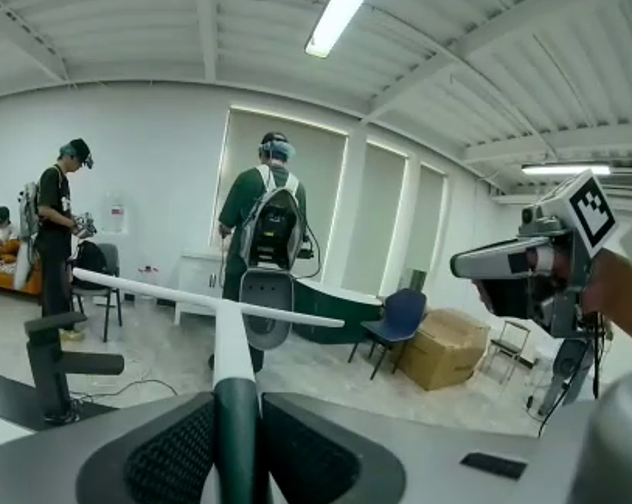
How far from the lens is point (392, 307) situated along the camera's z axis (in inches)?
98.89

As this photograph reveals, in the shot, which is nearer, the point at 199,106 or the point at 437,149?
the point at 199,106

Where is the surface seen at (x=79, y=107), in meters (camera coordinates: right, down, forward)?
(-2.786, -2.016, 1.783)

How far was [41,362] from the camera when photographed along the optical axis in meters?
0.17

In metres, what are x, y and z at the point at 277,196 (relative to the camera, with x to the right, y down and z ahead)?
(-0.203, -0.309, 1.270)

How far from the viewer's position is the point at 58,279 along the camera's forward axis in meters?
1.05

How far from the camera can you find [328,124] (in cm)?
309.6

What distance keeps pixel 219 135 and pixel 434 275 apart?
3.90m

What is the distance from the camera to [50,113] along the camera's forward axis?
159.4cm

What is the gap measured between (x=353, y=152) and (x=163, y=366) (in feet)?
11.05

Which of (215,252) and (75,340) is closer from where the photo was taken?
(75,340)

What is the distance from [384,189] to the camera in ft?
11.72

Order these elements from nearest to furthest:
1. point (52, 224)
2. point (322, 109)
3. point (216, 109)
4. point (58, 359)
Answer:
point (58, 359) < point (52, 224) < point (216, 109) < point (322, 109)

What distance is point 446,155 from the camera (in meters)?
3.61

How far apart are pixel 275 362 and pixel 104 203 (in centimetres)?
255.8

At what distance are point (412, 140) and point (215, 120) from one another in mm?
2884

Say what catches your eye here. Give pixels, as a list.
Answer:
- dark handle [235, 470]

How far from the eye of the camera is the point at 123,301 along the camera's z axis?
2.19m
